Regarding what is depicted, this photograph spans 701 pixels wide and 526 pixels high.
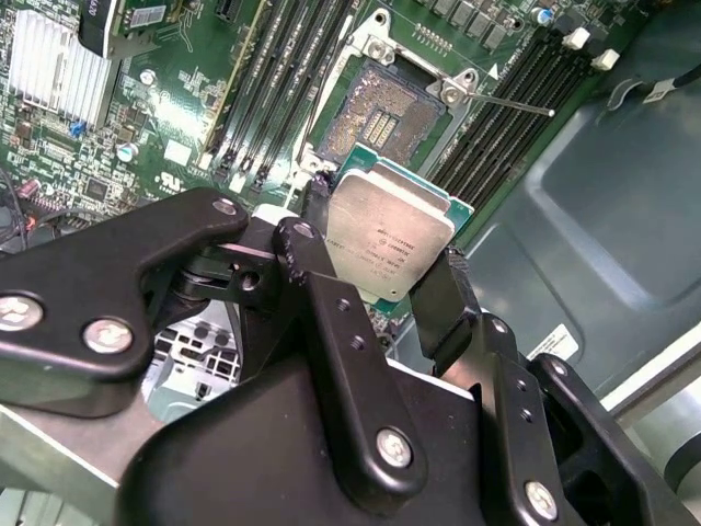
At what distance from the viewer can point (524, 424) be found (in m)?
0.084

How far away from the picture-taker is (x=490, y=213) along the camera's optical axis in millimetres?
275

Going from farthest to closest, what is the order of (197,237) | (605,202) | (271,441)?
(605,202) > (197,237) > (271,441)

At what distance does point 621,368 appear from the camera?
153mm

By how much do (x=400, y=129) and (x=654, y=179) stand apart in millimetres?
124

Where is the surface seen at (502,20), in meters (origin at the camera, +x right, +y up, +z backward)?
(0.077, 0.121, -0.215)

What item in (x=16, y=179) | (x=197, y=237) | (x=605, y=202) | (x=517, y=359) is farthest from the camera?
(x=16, y=179)

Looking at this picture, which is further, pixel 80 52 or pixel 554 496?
pixel 80 52

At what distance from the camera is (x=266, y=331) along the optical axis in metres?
0.103

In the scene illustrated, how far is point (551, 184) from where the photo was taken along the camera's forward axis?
24.2 centimetres

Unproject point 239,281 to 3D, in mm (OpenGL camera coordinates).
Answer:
(-27, -5, -107)

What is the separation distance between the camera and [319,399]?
2.85 inches

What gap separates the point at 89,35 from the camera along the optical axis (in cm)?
15.6

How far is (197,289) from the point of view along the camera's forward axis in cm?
10.1

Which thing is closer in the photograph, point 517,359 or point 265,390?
point 265,390

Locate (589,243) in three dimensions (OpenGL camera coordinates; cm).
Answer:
(11.0, 0.8, -19.7)

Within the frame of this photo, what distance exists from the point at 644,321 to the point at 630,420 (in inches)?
1.39

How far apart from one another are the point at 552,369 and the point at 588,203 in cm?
12.9

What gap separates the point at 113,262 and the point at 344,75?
187 mm

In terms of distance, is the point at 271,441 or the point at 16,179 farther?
the point at 16,179

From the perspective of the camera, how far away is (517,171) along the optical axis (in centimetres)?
25.9

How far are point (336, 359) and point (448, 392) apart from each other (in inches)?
1.30

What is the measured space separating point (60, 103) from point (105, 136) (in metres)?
0.026
